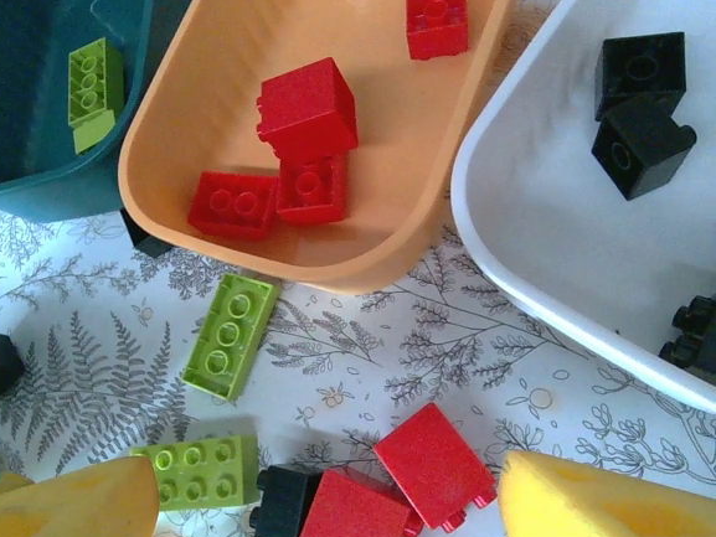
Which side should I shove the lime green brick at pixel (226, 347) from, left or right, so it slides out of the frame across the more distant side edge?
Left

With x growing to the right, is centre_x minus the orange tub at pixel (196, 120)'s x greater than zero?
Yes

